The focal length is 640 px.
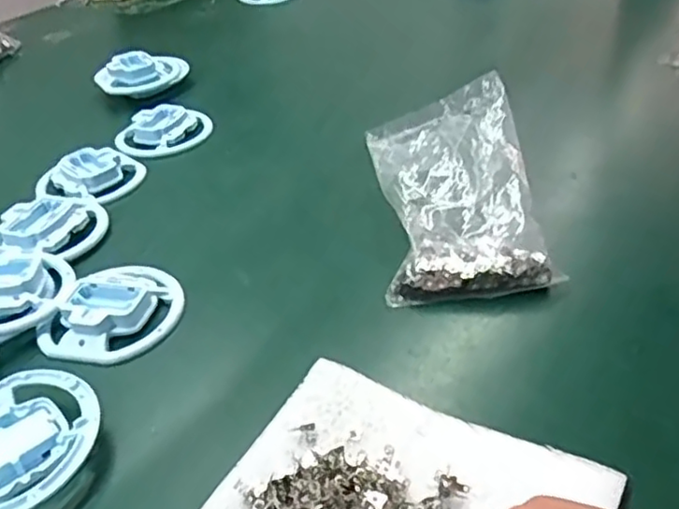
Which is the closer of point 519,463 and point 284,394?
point 519,463

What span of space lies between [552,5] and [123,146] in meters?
1.088

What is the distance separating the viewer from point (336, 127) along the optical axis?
2.406 feet

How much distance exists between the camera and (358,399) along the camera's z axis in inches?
15.56

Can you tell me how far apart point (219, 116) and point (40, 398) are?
0.456 m

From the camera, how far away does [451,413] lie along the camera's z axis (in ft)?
1.268

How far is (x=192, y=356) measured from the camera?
1.477ft

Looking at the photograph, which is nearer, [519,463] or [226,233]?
[519,463]

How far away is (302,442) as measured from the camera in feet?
1.211

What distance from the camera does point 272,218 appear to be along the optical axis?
588 mm

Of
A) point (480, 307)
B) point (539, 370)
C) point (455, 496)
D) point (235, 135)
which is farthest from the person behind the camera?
point (235, 135)

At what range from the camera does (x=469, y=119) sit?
0.571 metres

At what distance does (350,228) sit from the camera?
0.564 metres

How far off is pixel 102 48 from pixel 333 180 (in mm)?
596

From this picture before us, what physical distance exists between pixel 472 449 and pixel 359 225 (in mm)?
256

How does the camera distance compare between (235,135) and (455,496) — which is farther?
(235,135)

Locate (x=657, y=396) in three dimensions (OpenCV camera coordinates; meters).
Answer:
(0.195, 0.087, 0.395)

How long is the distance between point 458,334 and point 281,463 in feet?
0.523

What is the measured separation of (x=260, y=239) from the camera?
565mm

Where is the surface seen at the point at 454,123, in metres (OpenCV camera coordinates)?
(0.103, -0.118, 0.579)

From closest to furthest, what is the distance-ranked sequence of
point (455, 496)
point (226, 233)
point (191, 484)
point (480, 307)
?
point (455, 496) → point (191, 484) → point (480, 307) → point (226, 233)

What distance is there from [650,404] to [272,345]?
0.246 meters

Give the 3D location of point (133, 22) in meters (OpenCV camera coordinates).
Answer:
(-0.354, -0.397, 1.106)
